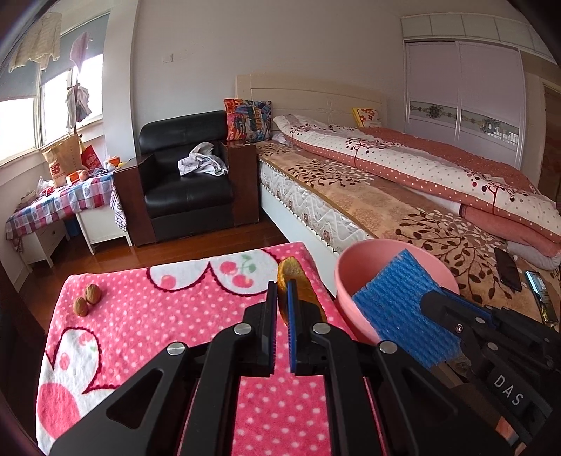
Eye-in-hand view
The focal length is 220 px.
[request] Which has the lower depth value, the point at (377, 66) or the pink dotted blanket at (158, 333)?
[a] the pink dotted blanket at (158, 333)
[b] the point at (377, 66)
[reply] a
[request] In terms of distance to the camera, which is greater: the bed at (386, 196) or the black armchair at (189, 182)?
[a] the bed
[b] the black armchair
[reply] b
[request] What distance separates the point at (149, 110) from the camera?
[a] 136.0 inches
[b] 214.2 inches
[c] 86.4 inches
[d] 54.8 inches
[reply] d
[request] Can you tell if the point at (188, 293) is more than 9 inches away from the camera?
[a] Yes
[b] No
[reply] a
